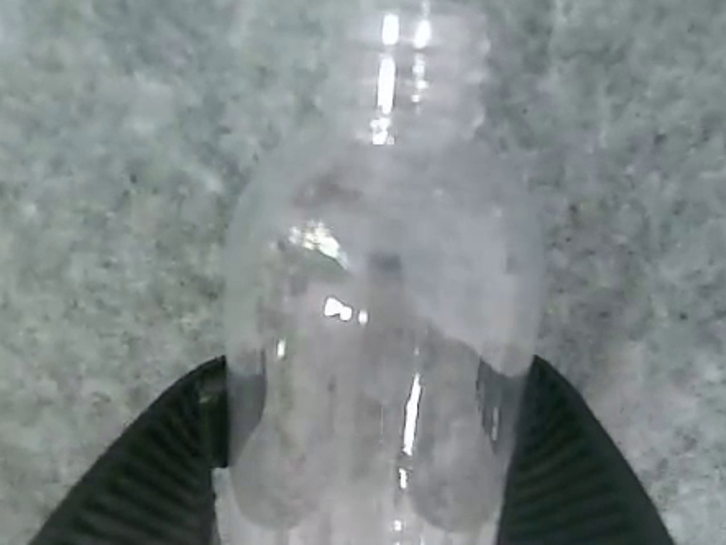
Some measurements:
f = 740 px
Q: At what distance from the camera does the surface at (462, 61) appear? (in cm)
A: 10.8 cm.
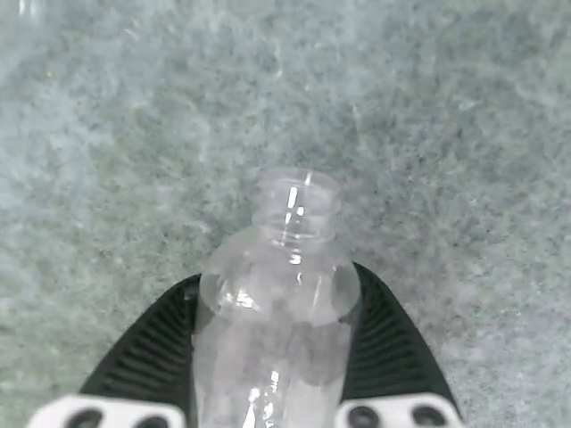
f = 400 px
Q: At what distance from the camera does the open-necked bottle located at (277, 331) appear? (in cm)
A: 11.7 cm.
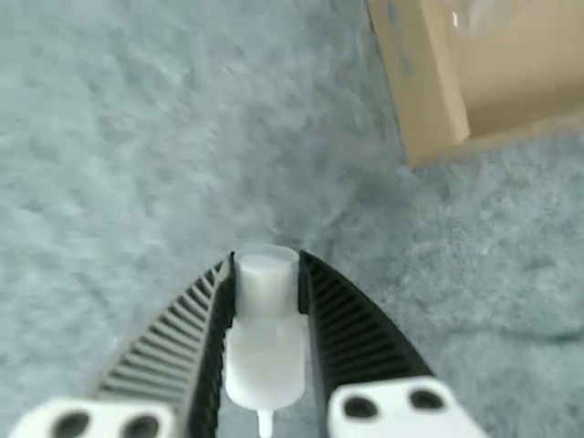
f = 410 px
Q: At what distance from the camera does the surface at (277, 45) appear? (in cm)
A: 17.8 cm.
